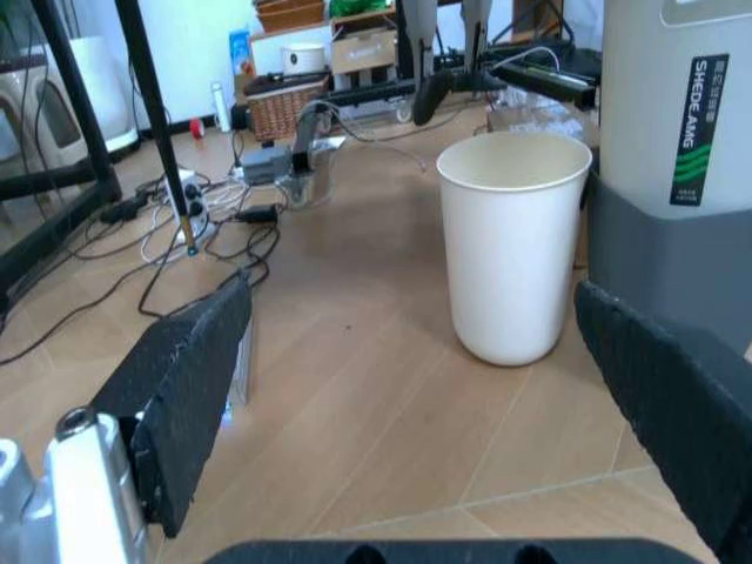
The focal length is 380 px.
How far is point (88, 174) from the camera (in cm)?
159.7
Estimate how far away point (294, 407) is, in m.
0.650
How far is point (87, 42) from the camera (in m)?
1.984
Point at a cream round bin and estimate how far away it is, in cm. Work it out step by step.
Position in the image: (512, 214)
Edge pixels: (445, 249), (573, 249)
Apparent span = 573 − 445 = 128 px
Physical span ≈ 18.7 cm
Distance from the camera = focal length × physical span ÷ apparent span = 380 × 18.7 ÷ 128 = 55.5 cm
